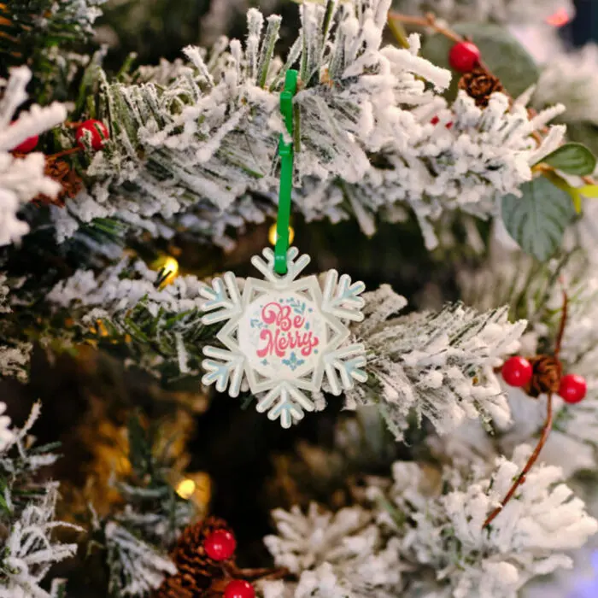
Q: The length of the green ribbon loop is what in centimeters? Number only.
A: 8.7
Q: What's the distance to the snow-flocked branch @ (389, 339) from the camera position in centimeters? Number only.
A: 41.6
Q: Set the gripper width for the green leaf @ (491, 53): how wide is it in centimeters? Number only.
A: 4.5
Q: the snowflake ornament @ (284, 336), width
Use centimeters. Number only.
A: 7.4
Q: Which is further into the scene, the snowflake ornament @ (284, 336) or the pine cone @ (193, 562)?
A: pine cone
